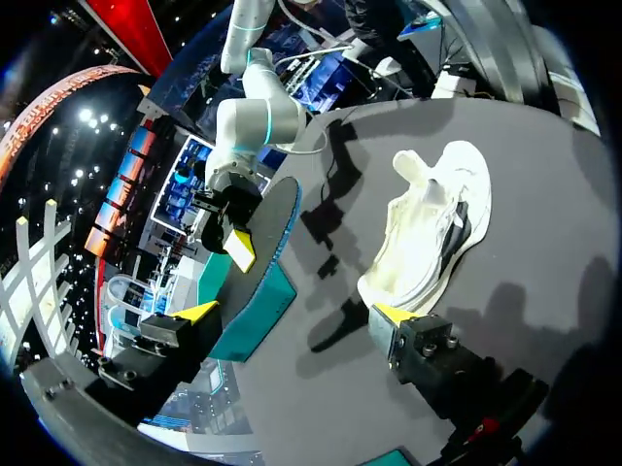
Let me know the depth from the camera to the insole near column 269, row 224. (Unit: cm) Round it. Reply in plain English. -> 18 cm from the camera.
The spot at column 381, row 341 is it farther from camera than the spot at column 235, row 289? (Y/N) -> N
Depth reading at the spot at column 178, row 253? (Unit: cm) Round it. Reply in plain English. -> 532 cm, roughly.
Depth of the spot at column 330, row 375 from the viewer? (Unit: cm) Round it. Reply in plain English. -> I'd estimate 31 cm.
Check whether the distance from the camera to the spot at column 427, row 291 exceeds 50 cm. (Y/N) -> N
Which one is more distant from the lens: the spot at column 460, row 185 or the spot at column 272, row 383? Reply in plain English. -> The spot at column 272, row 383 sits farther back.
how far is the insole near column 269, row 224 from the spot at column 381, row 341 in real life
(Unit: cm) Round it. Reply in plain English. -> About 13 cm.
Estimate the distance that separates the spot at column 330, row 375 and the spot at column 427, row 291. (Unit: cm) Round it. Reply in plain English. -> Estimated: 23 cm.
